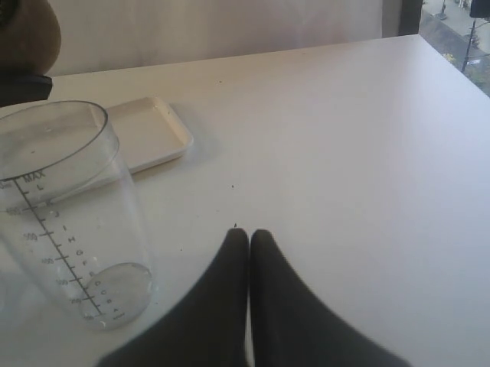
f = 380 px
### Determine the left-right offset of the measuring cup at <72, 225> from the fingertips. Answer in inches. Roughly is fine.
Around 4 inches left.

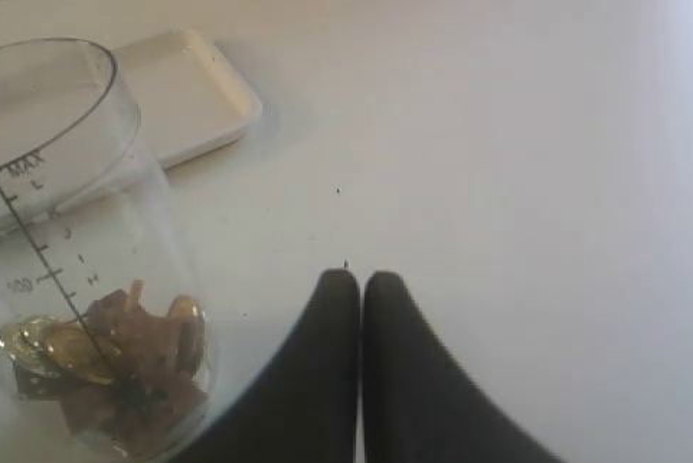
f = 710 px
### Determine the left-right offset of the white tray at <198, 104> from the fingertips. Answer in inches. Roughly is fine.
Around 4 inches left.

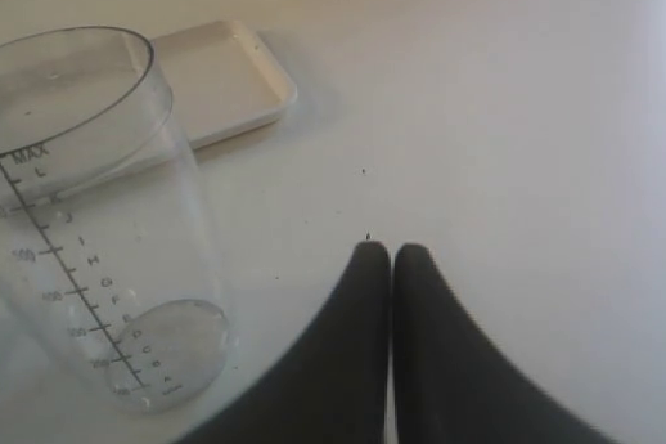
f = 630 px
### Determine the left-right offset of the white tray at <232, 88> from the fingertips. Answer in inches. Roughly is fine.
Around 5 inches left.

